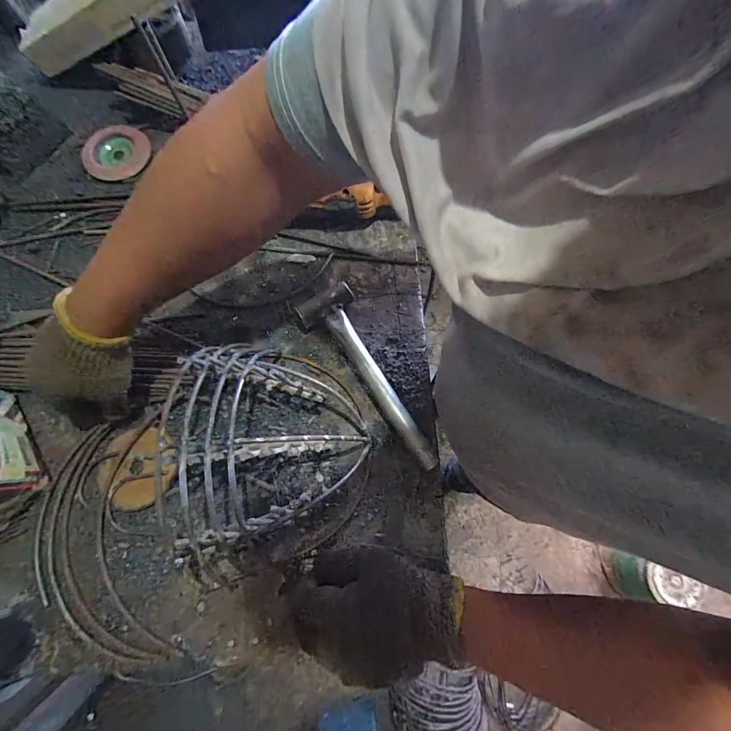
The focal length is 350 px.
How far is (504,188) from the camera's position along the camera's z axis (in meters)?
0.195

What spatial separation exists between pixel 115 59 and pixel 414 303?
1.799 ft

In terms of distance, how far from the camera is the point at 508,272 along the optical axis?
19.6 cm

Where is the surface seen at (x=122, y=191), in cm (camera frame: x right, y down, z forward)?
(-34.4, -24.7, 49.9)

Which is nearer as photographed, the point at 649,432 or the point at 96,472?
the point at 649,432

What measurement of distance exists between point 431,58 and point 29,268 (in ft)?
1.813

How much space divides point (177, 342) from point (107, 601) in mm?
279

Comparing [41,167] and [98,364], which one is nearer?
[98,364]

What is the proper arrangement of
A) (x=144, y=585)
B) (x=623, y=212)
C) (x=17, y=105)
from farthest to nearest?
(x=17, y=105)
(x=144, y=585)
(x=623, y=212)

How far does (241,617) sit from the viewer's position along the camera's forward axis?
35.1cm

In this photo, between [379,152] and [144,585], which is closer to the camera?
[379,152]

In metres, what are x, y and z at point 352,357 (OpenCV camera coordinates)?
(-0.015, -0.010, 0.424)

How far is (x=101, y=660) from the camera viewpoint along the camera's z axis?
1.125 feet

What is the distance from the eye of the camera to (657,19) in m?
0.123

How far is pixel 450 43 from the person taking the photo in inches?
6.35

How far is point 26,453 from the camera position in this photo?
0.377 metres

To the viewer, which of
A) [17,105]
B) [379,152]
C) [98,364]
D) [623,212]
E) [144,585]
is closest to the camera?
[623,212]

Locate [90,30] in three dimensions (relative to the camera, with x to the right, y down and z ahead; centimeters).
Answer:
(-36.4, -44.3, 46.5)

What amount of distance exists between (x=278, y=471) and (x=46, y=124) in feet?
1.900

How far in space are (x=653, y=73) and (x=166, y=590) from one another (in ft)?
1.687

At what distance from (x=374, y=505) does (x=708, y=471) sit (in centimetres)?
28.4

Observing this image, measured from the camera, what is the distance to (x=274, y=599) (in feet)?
1.148

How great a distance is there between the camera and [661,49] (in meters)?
0.127
